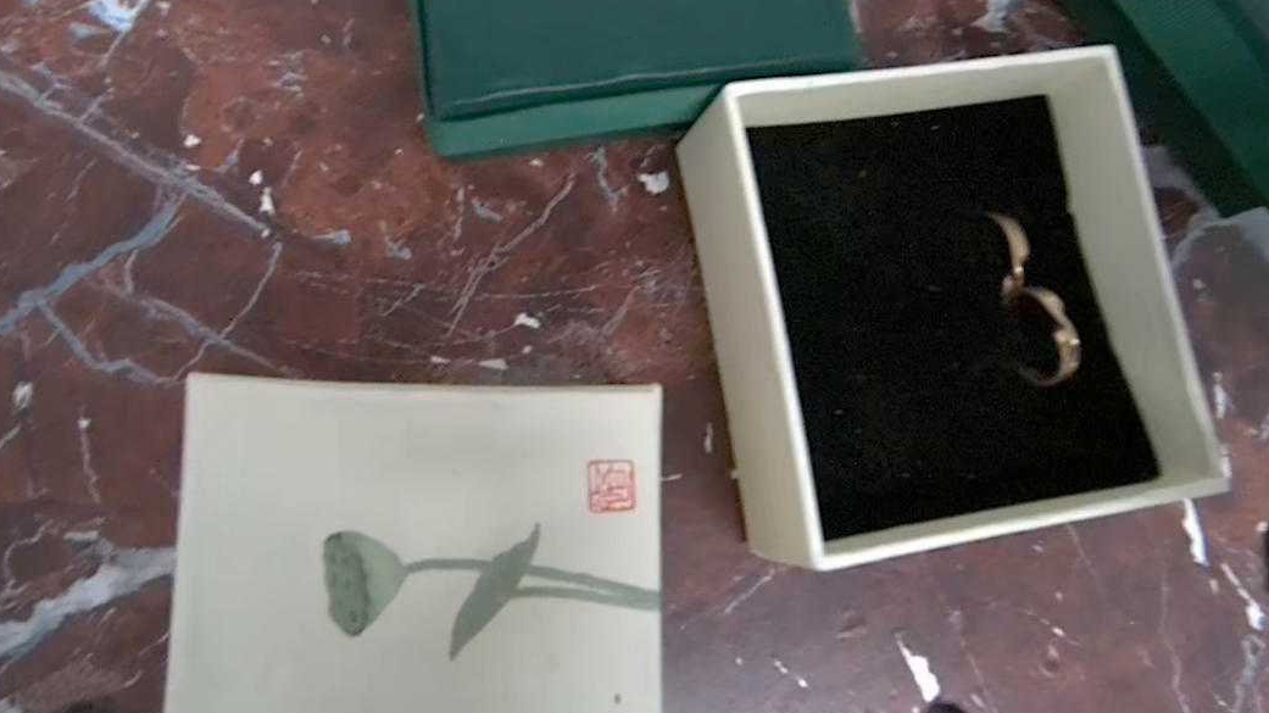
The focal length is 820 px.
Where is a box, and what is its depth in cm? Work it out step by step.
Position in the image: (1062, 87)
Endpoints: (715, 339), (1163, 251)
Apparent size = √((1163 - 715)² + (339 - 251)²) = 457 px
Physical size ≈ 9.0 cm
Distance from the camera = focal length · physical size / apparent size = 820 · 9.0 / 457 = 16.1 cm
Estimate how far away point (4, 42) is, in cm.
17.5
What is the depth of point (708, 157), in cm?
17.1
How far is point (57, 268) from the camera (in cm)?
16.8
